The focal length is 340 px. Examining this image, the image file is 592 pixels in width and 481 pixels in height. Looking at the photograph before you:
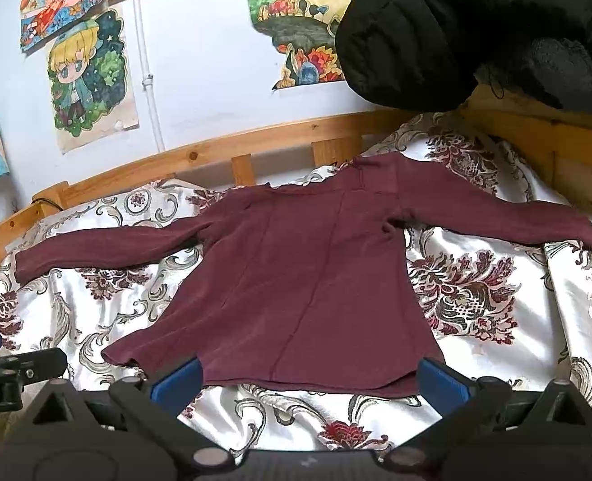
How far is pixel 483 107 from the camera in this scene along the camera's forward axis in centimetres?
61.5

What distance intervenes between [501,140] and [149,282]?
719 mm

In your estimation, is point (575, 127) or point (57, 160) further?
point (57, 160)

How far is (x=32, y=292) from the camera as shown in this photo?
44.3cm

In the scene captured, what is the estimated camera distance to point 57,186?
72.5 centimetres

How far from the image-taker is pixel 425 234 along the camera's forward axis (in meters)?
0.474

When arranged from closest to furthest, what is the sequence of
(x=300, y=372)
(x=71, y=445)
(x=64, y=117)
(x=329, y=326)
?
(x=71, y=445) < (x=300, y=372) < (x=329, y=326) < (x=64, y=117)

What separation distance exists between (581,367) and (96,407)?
1.048 feet

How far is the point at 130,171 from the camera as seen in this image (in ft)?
2.411

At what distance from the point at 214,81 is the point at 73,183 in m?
0.473

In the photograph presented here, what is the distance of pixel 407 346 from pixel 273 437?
15.6 centimetres

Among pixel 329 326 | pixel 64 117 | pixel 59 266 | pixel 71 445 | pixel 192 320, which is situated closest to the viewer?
pixel 71 445

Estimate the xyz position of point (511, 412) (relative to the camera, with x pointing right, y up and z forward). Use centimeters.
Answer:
(5.8, -4.5, 6.7)

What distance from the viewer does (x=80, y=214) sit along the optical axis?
61.0cm

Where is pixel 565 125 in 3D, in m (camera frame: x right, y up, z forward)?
(0.426, 0.203, 0.387)

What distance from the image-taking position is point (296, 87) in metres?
0.763

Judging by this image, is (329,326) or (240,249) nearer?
(329,326)

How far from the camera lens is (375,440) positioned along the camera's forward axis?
0.222 meters

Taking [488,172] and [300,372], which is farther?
[488,172]

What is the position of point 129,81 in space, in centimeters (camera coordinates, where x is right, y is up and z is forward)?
(-42.5, 41.6, 71.3)

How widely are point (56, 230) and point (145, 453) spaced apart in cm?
69.1

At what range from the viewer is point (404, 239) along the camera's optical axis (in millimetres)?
488

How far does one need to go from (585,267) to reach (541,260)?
0.072m
